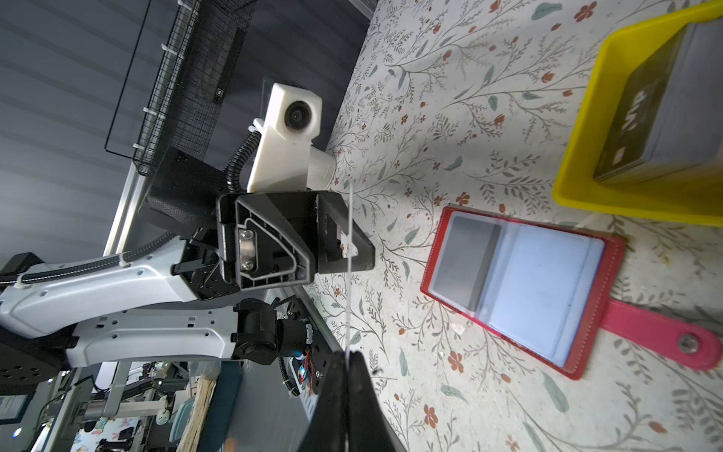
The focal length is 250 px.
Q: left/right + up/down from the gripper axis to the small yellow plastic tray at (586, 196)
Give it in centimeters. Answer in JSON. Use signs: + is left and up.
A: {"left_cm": -17.9, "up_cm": 1.8}
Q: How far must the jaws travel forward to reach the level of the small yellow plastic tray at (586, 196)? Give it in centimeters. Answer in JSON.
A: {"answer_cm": 12.0}
